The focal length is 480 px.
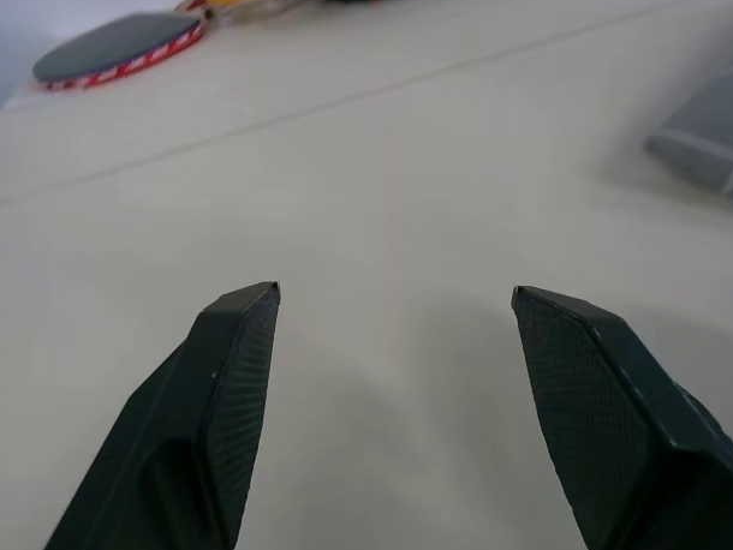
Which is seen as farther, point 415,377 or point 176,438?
point 415,377

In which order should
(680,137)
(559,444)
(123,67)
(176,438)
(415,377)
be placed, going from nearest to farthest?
(176,438)
(559,444)
(415,377)
(680,137)
(123,67)

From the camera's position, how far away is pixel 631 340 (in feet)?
0.230

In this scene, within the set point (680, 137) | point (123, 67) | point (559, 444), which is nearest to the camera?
point (559, 444)

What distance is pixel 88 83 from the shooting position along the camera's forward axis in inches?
16.14

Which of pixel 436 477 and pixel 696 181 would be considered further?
pixel 696 181

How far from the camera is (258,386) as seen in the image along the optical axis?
8.3 centimetres

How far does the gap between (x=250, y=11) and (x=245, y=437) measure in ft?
1.664

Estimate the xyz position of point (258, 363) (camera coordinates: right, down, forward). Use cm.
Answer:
(-1.9, 1.5, 8.3)

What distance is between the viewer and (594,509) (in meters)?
0.070

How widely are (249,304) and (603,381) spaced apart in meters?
0.057

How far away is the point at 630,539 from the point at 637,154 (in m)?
0.163

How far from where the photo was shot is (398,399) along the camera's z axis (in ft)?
0.397

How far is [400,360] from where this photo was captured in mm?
129

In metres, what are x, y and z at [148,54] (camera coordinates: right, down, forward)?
(-0.193, -0.196, 0.412)

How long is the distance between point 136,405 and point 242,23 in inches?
19.53

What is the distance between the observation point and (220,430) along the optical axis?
0.208 feet

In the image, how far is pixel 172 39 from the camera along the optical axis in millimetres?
422

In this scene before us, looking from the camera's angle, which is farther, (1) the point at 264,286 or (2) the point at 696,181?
(2) the point at 696,181

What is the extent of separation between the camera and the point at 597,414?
0.225 feet

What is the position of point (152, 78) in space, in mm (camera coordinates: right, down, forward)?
(-186, -171, 405)
